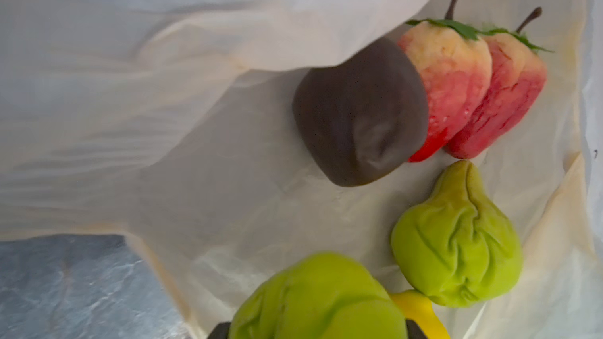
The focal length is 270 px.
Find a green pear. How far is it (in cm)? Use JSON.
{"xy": [454, 240], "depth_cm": 15.8}
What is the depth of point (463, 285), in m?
0.16
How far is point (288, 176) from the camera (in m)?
0.15
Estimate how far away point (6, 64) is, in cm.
9.9
